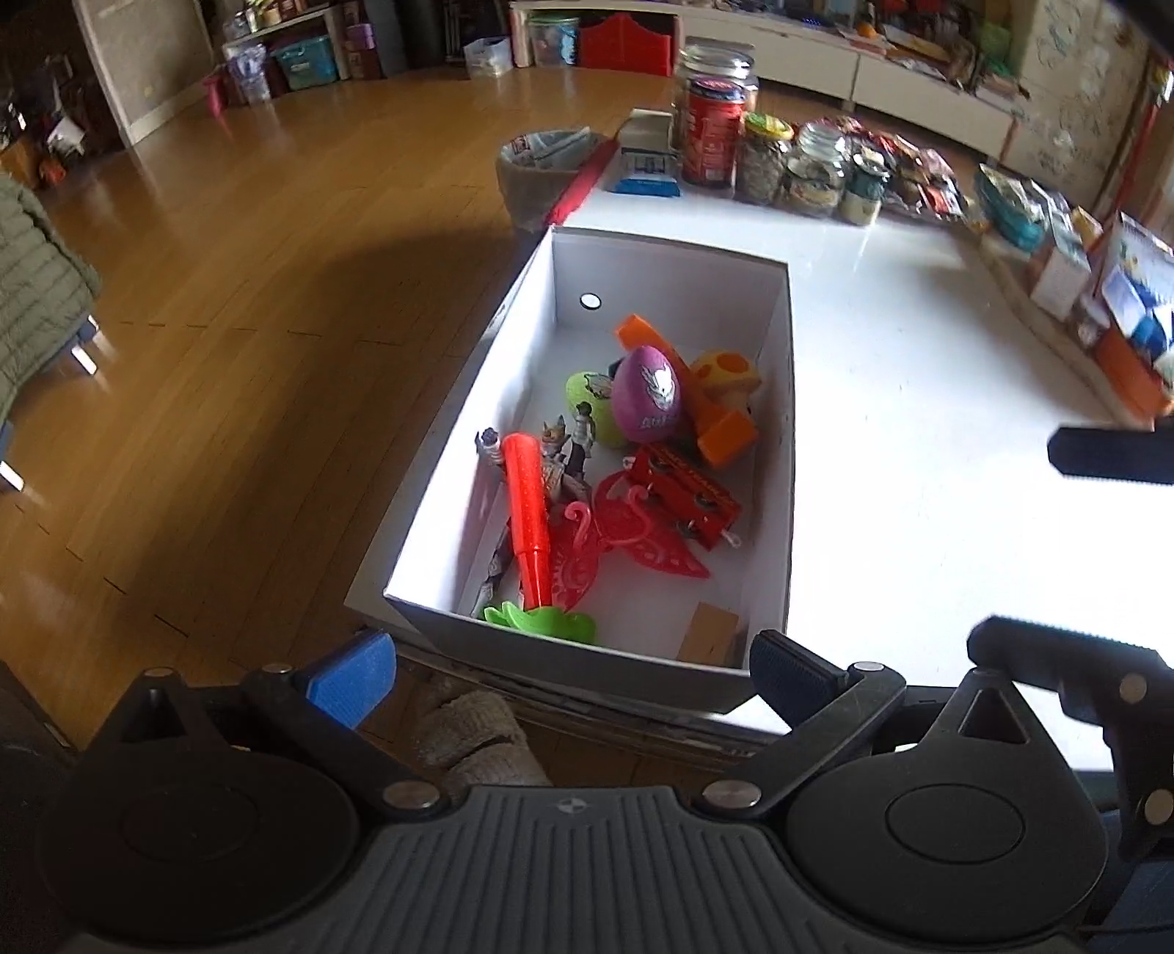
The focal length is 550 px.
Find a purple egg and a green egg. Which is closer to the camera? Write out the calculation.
Purple egg: at (650, 393), depth ~ 35.6 cm
Green egg: at (588, 397), depth ~ 40.6 cm
Comparison: 35.6 < 40.6
Closer: purple egg
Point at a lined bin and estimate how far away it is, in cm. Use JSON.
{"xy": [544, 177], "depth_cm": 77.6}
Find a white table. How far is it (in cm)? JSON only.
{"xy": [918, 441], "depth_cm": 44.2}
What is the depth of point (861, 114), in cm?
155.5
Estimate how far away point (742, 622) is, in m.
0.348
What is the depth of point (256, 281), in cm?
108.5
